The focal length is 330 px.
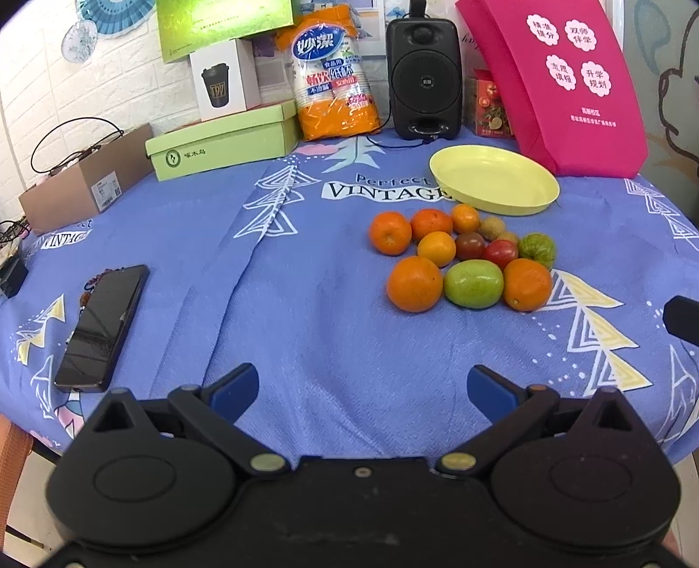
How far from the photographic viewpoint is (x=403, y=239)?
0.978 ft

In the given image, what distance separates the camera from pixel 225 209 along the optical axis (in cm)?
39.7

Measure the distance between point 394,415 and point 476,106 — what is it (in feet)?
1.799

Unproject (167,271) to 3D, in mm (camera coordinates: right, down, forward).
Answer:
(-212, -19, 314)

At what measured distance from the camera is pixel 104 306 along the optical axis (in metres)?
0.267

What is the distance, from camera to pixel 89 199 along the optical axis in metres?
0.440

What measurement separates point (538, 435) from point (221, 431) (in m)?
0.084

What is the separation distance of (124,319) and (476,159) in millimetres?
510

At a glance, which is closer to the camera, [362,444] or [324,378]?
[362,444]

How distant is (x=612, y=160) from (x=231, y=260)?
616 millimetres

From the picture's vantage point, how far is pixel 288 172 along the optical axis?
46.8 centimetres

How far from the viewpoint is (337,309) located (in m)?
0.258

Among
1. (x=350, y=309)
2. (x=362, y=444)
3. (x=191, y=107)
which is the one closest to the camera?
(x=362, y=444)

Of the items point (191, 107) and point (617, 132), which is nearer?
point (617, 132)

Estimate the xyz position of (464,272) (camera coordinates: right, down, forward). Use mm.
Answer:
(79, -12, 239)

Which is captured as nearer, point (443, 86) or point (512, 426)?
point (512, 426)

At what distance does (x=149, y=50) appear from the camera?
465 millimetres

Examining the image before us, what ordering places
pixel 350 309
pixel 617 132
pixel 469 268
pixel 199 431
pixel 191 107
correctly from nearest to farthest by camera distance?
pixel 199 431 → pixel 469 268 → pixel 350 309 → pixel 617 132 → pixel 191 107

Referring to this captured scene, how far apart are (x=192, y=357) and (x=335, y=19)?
0.616 metres

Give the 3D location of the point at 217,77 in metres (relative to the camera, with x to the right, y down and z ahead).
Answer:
(-0.257, -0.381, 0.455)

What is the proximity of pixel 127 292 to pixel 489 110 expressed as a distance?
62.1cm

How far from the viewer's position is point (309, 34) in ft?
1.464

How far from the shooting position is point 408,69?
0.453 meters
